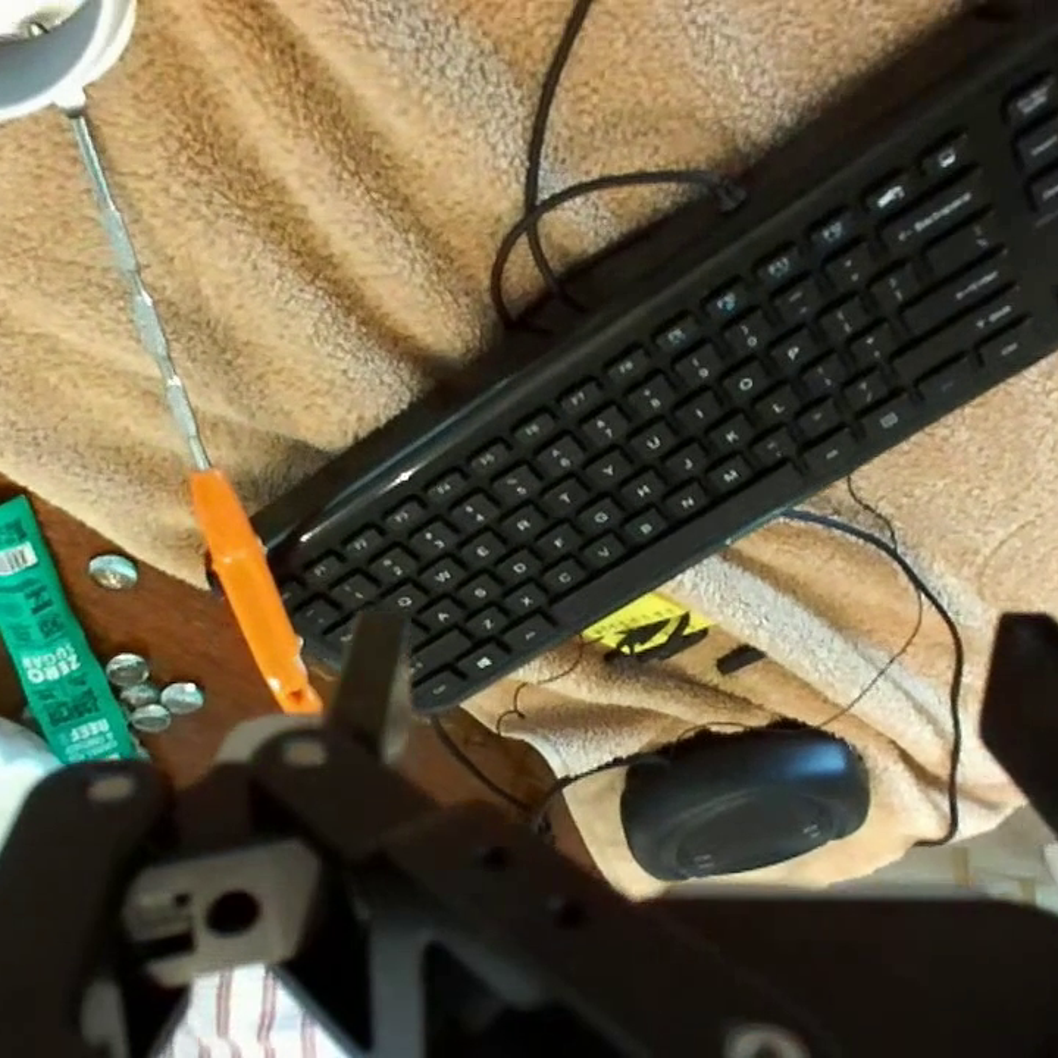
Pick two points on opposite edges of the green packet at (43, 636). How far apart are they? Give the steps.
Real size ≈ 3.1 cm
Opposite edges: (8, 653), (78, 620)
Size in pixels = sqrt((78 - 8)^2 + (653 - 620)^2) = 77 px
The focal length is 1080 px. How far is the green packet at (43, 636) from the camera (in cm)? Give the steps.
Depth = focal length * real size / size in pixels = 1080 * 3.1 / 77 = 43.5 cm
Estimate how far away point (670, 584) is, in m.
0.46
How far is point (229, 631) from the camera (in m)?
0.49
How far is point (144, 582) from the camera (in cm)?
45.8
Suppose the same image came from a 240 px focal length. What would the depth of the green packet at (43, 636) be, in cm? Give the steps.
Depth = focal length * real size / size in pixels = 240 * 3.1 / 77 = 9.7 cm
